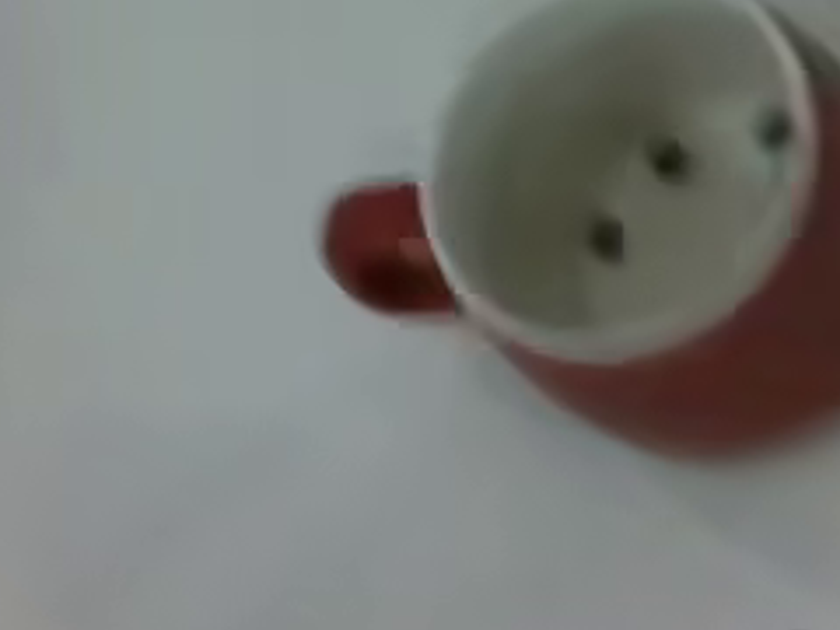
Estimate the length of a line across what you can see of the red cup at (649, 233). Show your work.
Actual size ≈ 10.1 cm
Endpoints: (473, 61), (834, 413)
Apparent size = √((834 - 473)² + (413 - 61)²) = 504 px
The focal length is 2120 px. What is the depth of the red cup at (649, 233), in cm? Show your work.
Depth = focal length · actual size / apparent size = 2120 · 10.1 / 504 = 42.5 cm
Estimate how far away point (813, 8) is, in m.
0.475
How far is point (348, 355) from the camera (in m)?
0.497
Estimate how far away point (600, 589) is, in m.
0.455
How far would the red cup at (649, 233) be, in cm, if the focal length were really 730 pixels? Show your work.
Depth = focal length · actual size / apparent size = 730 · 10.1 / 504 = 14.6 cm
